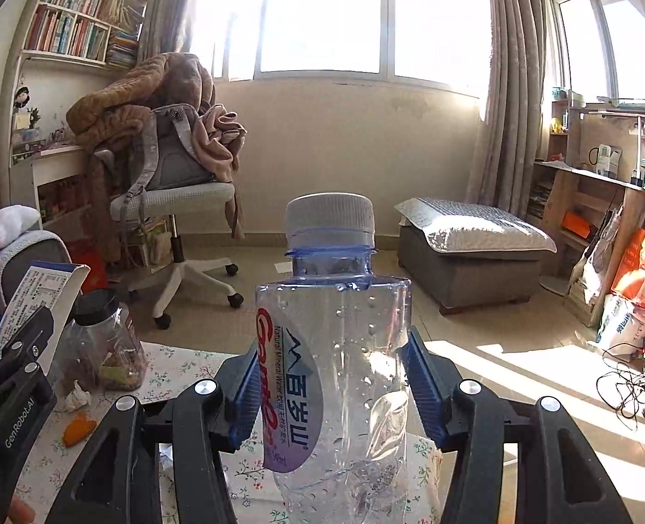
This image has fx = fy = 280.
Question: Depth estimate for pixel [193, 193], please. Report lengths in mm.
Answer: About 870 mm

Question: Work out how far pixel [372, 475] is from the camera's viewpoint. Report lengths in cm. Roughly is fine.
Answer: About 8 cm

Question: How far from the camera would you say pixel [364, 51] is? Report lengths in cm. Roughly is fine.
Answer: About 131 cm

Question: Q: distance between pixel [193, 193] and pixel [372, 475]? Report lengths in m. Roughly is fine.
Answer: About 0.96 m

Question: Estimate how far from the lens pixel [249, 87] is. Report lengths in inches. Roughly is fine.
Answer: About 56 in

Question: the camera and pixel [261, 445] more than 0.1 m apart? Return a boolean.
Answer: True

